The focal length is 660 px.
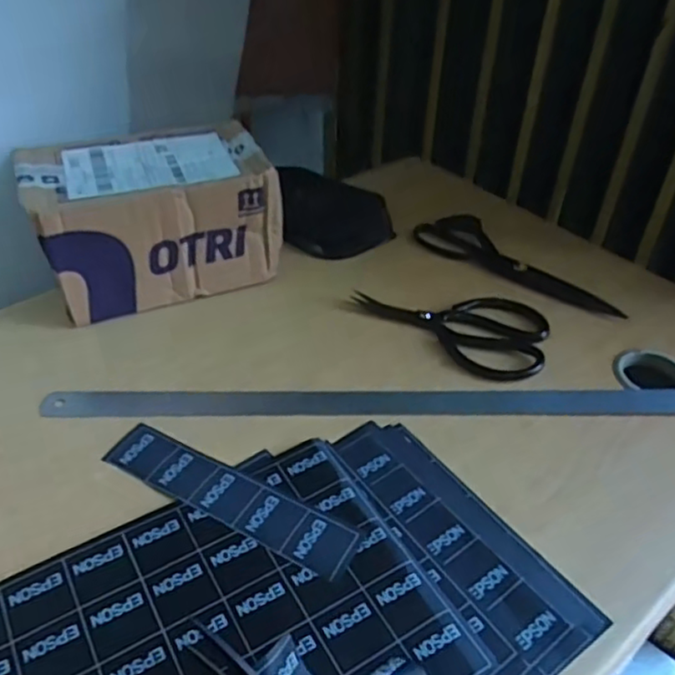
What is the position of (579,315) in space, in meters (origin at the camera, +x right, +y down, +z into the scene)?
(0.238, -0.022, 0.646)

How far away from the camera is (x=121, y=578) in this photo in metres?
0.430

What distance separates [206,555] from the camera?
44.3 cm

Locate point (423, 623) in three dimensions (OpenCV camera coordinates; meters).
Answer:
(0.054, 0.179, 0.411)

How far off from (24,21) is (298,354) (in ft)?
1.599

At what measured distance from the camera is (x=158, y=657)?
0.392 metres

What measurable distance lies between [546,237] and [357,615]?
0.515 meters

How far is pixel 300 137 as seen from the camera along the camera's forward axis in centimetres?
121.1

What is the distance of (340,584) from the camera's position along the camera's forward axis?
1.410 feet

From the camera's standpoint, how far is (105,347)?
1.990ft

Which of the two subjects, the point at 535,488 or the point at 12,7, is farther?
the point at 12,7

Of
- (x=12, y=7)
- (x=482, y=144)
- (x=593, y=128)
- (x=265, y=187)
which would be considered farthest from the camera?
(x=482, y=144)

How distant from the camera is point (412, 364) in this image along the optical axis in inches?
23.36

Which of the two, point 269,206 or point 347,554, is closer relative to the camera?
point 347,554

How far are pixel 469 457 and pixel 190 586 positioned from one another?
22.7 centimetres

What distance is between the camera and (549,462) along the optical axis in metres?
0.507

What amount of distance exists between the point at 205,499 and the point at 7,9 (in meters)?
0.587

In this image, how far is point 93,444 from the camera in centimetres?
51.7

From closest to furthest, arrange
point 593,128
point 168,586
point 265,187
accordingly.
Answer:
point 168,586 → point 265,187 → point 593,128

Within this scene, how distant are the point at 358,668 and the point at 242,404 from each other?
244 mm

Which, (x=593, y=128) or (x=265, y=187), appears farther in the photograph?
(x=593, y=128)

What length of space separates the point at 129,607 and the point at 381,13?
92.0 centimetres

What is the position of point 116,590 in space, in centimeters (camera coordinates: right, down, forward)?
(-14.3, 16.3, 42.4)
